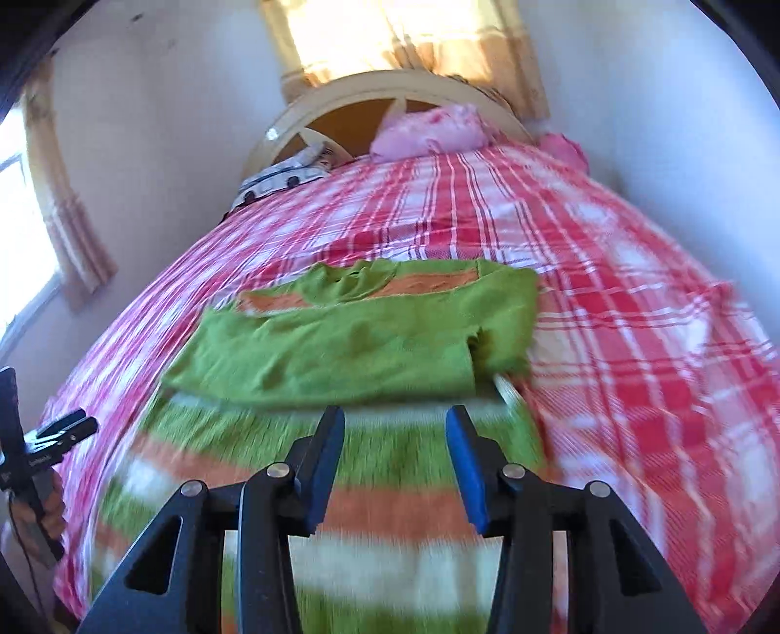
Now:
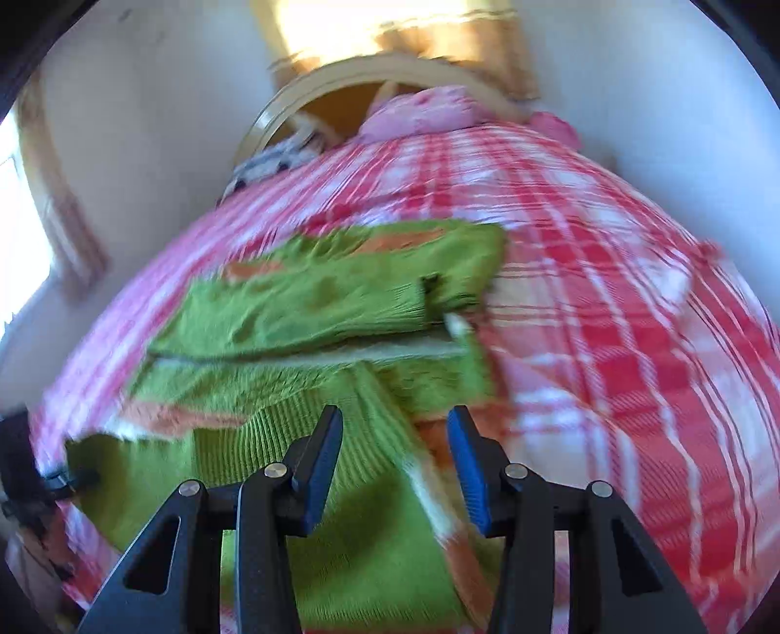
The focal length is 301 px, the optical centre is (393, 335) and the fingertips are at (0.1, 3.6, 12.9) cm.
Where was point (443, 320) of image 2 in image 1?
[491, 383]
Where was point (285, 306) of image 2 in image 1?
[317, 352]
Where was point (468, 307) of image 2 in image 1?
[513, 368]
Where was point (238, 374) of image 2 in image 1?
[270, 424]
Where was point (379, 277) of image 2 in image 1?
[416, 326]
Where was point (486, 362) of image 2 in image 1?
[532, 427]
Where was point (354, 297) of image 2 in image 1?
[392, 349]
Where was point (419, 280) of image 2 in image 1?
[464, 338]
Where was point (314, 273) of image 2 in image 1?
[343, 315]
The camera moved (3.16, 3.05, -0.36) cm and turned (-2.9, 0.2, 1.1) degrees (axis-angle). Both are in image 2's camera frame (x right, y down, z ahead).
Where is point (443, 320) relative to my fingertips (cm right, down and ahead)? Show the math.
Match in image 1: (491, 383)
Lens distortion: too large to triangulate
Depth by eye ≈ 20.1 cm
Right of the camera = (x - centre x) × depth / focal length = (443 - 393) × 20.1 / 301 = 3.3 cm
Down from the camera = (y - centre y) × depth / focal length = (320 - 335) × 20.1 / 301 = -1.0 cm
From the fingertips = (right, down, depth) - fingertips = (3.3, -1.0, 20.1) - (0.1, 3.6, 12.9) = (3.2, -4.6, 7.2) cm
Between the fingers? no
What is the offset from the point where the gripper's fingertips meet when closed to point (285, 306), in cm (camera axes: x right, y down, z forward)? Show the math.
Match in image 1: (317, 352)
Lens distortion: too large to triangulate
Depth by eye ≈ 26.4 cm
Right of the camera ≈ -9.9 cm
Down from the camera ≈ -2.7 cm
From the fingertips = (right, down, depth) - fingertips = (-9.9, -2.7, 26.4) - (0.1, 3.6, 12.9) = (-10.0, -6.3, 13.5) cm
Between the fingers? no
